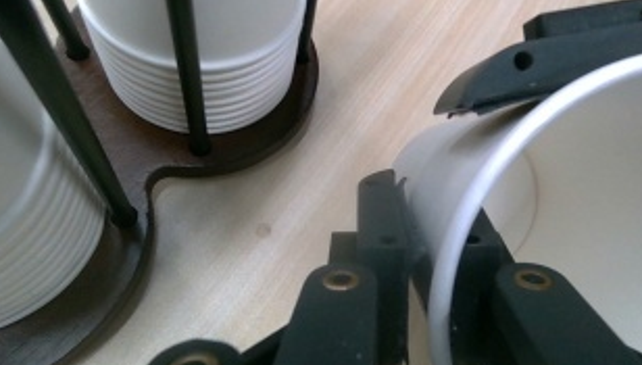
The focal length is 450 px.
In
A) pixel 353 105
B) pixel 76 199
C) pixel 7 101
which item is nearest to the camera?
pixel 7 101

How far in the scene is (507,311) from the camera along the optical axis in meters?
0.062

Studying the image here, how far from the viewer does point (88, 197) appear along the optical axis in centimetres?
14.6

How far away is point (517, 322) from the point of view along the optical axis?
59 millimetres

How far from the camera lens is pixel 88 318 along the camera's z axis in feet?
0.503

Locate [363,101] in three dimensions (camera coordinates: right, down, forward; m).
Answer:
(0.021, -0.040, 0.220)

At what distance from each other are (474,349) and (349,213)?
0.123 m

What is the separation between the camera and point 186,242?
179 mm

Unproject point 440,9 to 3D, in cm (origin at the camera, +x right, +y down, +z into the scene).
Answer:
(7.0, -10.1, 25.6)

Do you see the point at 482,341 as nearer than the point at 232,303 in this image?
Yes

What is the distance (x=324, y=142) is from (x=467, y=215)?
0.140m

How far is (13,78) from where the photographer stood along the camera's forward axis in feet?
0.357

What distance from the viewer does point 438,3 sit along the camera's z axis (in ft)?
0.845

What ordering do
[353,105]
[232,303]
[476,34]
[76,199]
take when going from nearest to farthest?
[76,199] < [232,303] < [353,105] < [476,34]

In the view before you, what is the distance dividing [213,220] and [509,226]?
0.119 metres

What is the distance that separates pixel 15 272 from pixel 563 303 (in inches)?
5.16

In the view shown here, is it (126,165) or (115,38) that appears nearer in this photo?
(115,38)

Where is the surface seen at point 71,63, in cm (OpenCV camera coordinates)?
(-10.0, -4.8, 19.0)

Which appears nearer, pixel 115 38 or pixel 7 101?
pixel 7 101

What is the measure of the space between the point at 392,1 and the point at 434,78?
5.5cm

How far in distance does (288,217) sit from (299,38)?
73mm

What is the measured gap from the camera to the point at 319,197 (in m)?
0.196

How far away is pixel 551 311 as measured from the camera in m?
0.060
